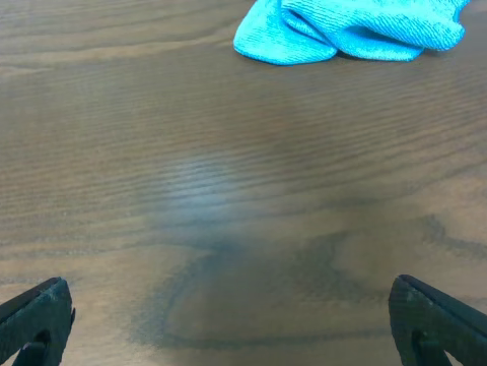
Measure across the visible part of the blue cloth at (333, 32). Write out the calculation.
True span: about 16.9 cm
Edges: (236, 32), (463, 32)
Span in pixels = 463 - 236 = 227 px
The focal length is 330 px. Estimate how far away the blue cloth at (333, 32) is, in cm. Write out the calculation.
Depth = focal length * true span / span in pixels = 330 * 16.9 / 227 = 24.6 cm
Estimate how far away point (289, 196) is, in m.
0.208
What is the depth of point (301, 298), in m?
0.177
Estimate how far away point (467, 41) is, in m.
0.280
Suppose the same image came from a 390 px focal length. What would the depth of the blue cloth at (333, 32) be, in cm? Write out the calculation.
Depth = focal length * true span / span in pixels = 390 * 16.9 / 227 = 29.0 cm
